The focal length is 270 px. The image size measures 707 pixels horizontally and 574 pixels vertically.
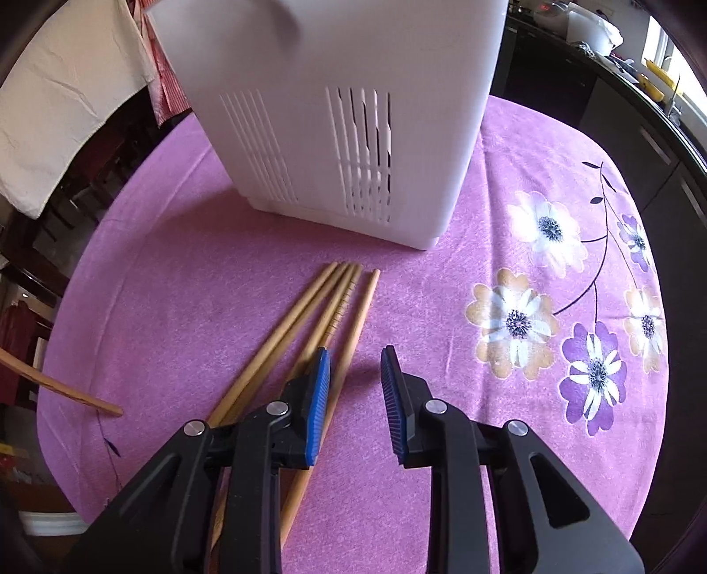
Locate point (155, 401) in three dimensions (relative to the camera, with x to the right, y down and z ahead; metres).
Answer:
(-0.124, 0.070, 0.129)

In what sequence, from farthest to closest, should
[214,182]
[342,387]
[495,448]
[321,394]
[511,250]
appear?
[214,182]
[511,250]
[342,387]
[321,394]
[495,448]

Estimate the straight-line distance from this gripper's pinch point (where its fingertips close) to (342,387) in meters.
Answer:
0.012

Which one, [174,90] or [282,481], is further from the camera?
[174,90]

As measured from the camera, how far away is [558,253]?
149 millimetres

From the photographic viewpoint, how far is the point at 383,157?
100mm

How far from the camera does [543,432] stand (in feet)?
0.347

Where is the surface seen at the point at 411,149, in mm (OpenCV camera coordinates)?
(23, -54, 92)

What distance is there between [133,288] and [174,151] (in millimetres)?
188

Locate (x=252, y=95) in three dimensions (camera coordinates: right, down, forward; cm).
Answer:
(-4.1, -8.1, 8.6)

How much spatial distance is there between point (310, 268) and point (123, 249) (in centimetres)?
19.4

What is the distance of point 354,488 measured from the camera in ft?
0.351

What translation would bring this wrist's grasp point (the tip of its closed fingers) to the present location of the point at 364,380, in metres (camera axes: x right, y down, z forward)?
(0.005, 0.008, 0.000)

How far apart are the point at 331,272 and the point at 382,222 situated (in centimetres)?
4.0

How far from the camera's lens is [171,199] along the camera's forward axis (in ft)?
0.666

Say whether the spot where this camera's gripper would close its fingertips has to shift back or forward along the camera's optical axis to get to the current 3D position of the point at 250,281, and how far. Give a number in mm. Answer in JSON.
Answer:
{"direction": "forward", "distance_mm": 28}

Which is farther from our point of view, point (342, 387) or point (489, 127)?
point (489, 127)

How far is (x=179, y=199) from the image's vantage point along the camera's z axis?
20.0 centimetres

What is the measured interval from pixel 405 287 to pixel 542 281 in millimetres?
92

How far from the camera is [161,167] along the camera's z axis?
0.232m

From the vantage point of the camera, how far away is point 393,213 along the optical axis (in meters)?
0.132

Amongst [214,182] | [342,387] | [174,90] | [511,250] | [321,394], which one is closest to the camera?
[321,394]

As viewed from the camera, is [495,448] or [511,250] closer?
[495,448]

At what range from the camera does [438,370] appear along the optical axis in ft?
0.420

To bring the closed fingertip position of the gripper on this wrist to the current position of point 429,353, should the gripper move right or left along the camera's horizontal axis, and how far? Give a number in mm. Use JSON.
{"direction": "right", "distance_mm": 39}

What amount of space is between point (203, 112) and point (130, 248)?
6.29 inches

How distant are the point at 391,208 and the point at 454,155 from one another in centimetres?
4.7
